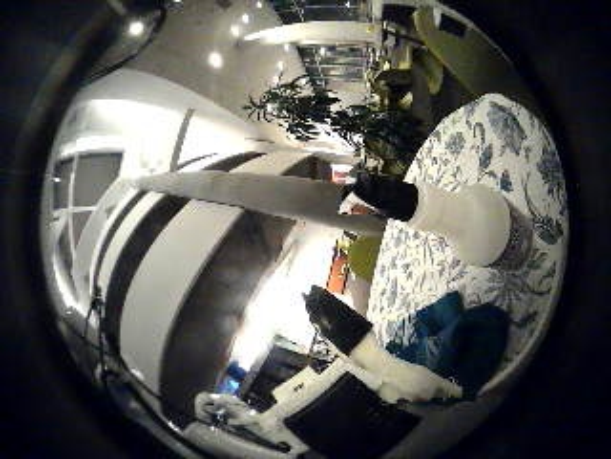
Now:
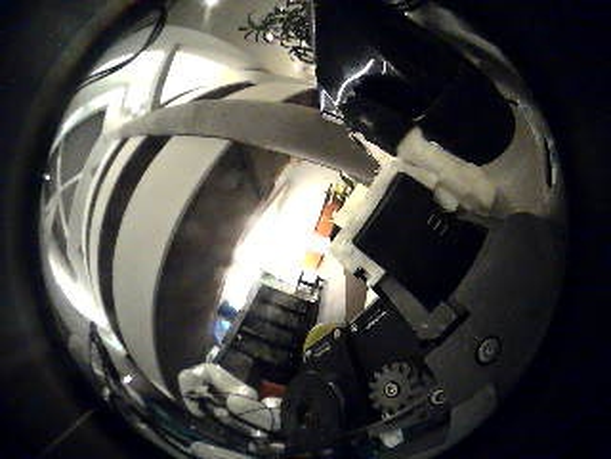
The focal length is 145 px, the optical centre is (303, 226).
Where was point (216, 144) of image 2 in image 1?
[231, 212]
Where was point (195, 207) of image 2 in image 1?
[212, 267]
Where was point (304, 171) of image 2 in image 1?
[310, 230]
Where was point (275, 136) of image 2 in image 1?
[283, 206]
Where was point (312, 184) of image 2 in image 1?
[319, 242]
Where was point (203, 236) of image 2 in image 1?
[217, 294]
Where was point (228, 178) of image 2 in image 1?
[241, 242]
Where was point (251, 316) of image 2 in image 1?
[263, 377]
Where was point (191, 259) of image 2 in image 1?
[205, 314]
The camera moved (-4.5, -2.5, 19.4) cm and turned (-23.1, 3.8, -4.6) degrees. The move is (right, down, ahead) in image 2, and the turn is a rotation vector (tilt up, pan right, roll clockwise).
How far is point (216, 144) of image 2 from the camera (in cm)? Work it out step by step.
Match in image 1: (231, 212)
Lens distortion: too large to triangulate
Depth by eye: about 159.0 cm
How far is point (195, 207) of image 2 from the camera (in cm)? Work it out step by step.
Match in image 1: (212, 267)
Lens distortion: too large to triangulate
Depth by eye: about 148.9 cm
